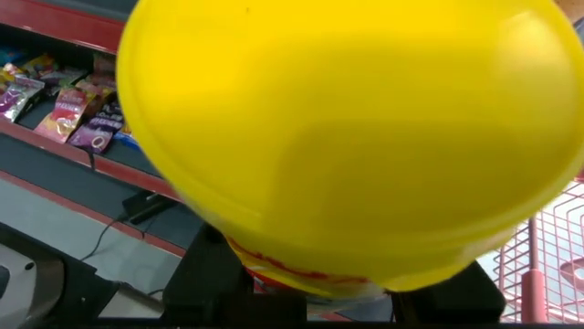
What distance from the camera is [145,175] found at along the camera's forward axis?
73.4cm

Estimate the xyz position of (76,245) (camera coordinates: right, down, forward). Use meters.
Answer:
(-0.840, 0.319, 1.174)

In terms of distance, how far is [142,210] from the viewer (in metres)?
1.084

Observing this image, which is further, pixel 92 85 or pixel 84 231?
pixel 84 231

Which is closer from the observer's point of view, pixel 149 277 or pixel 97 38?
pixel 97 38

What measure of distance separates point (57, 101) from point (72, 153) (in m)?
0.175

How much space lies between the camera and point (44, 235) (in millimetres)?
1205

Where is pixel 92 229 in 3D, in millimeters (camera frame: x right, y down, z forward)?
(-792, 263, 1200)

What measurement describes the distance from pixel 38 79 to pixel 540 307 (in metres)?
1.292

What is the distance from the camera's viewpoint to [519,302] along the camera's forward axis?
38.7cm

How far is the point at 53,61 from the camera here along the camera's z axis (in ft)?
3.215

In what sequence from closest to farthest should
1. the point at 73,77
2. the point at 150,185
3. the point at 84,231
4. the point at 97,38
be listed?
the point at 97,38 → the point at 150,185 → the point at 73,77 → the point at 84,231

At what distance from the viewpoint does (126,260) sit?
1.114 metres

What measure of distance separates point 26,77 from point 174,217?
0.628m

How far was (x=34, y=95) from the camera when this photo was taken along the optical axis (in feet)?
2.851

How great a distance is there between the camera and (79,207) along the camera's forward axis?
3.921 feet

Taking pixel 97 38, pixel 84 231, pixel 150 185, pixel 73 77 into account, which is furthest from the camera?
pixel 84 231

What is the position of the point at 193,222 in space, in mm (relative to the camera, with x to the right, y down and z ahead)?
(-344, 209, 1078)

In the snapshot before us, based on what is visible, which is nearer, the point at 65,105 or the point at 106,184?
the point at 65,105

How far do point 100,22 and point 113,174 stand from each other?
1.680 feet

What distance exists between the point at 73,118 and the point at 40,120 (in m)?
0.127

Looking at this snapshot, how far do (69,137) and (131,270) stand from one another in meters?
0.547

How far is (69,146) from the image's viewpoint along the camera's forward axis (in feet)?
2.562
